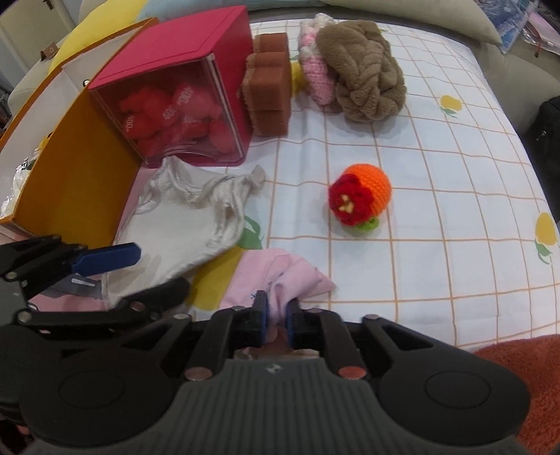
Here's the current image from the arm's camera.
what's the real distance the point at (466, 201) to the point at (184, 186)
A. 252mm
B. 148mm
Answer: A
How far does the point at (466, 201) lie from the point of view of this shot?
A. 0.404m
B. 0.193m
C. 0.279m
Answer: B
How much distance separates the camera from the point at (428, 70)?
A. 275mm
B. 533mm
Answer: A
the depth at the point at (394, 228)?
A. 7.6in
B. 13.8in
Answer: A
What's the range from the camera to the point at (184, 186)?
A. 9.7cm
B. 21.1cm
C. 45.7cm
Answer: B
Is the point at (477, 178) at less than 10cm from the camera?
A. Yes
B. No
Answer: B
